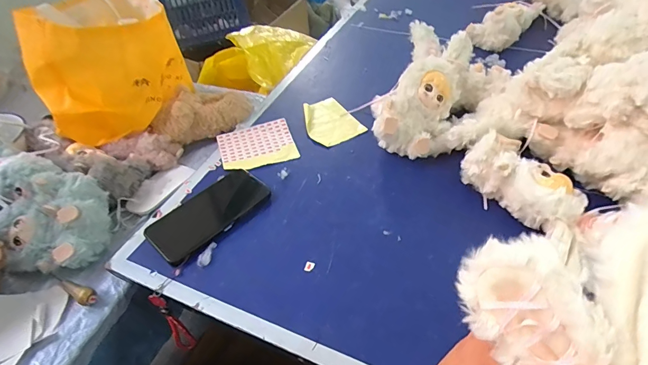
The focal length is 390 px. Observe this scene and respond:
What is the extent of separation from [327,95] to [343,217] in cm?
30.1

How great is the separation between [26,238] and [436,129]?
1.941 feet

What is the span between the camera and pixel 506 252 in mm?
210

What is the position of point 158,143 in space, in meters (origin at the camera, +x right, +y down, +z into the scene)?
(-0.278, -0.066, 0.651)

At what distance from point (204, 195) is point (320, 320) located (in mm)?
253

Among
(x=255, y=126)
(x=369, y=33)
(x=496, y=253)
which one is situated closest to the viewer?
(x=496, y=253)

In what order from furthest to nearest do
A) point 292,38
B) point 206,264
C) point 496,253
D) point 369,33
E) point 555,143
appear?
point 292,38 > point 369,33 > point 555,143 > point 206,264 > point 496,253

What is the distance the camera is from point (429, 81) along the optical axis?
0.570 m

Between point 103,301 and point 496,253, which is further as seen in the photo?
point 103,301

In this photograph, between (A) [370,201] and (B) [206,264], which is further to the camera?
(A) [370,201]

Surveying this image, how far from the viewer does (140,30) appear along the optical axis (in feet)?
1.814

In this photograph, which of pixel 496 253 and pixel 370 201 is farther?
pixel 370 201

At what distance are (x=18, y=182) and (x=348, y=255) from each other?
0.456 metres

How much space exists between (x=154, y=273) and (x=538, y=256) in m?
0.427

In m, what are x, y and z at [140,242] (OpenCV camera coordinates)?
(-0.243, 0.079, 0.512)

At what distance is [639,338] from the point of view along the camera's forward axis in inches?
7.75

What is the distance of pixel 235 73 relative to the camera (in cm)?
125.9

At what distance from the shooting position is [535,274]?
202mm

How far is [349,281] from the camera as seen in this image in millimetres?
461

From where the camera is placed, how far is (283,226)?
1.732 feet

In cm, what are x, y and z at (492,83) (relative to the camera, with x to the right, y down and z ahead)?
(26.7, -15.7, 61.4)

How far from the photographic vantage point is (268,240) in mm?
509

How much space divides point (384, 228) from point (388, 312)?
0.117 meters
